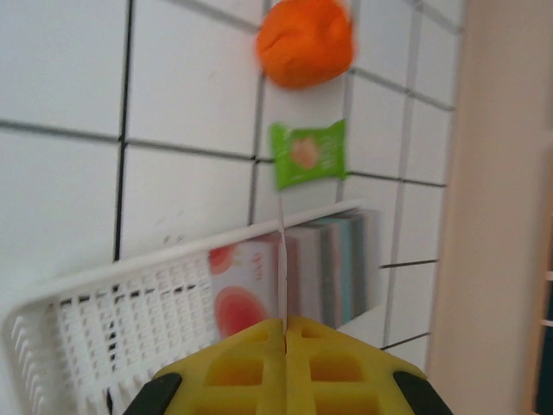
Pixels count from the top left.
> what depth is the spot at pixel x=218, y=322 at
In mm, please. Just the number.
257
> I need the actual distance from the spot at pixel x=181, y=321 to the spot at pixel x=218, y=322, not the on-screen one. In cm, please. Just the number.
2.8
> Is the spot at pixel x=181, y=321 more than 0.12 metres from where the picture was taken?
yep
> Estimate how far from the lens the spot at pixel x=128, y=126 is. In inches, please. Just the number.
8.5
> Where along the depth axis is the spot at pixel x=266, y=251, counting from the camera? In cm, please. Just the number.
22.0
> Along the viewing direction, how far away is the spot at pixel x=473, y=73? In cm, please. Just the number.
44.8
